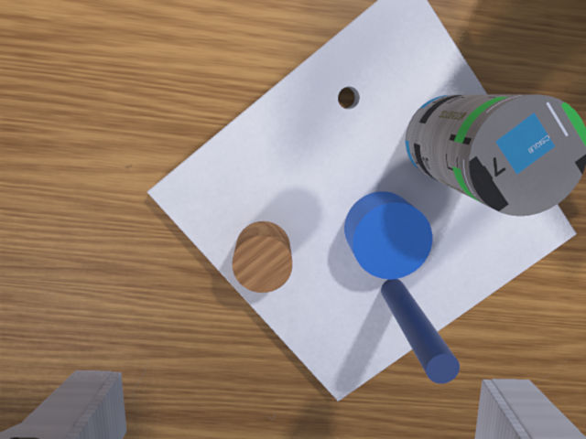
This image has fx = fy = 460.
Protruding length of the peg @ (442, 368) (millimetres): 61
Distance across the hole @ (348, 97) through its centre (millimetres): 9
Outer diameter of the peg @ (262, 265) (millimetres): 23
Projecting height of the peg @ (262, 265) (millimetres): 21
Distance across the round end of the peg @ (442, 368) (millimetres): 11
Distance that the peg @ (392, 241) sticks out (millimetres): 21
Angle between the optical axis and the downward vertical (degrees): 15
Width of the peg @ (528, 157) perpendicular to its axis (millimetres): 34
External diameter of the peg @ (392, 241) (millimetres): 31
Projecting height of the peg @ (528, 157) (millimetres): 62
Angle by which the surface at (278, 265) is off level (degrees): 0
